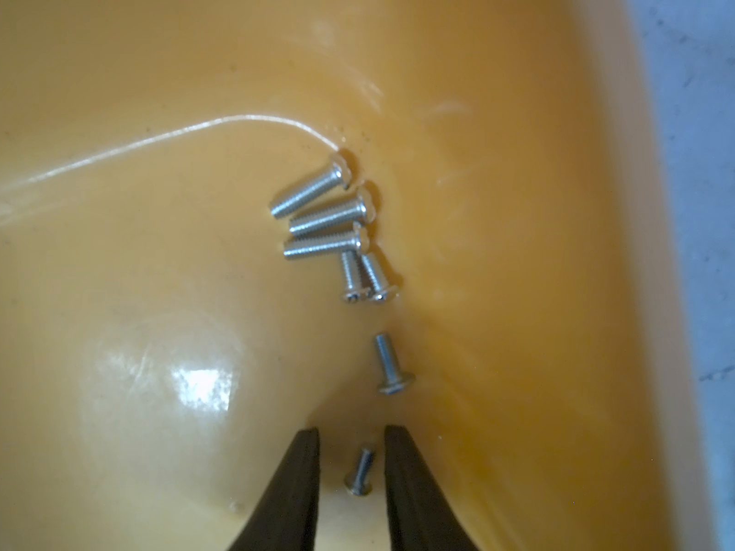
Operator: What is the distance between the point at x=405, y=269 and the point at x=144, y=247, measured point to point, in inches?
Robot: Around 2.9in.
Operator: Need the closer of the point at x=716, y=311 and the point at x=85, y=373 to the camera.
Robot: The point at x=85, y=373.
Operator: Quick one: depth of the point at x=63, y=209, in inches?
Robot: Around 3.0in.
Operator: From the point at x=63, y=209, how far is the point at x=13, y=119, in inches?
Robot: Around 0.9in.
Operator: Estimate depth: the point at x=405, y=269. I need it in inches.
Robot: Around 3.6in.
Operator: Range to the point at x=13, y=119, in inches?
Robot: Around 2.8in.
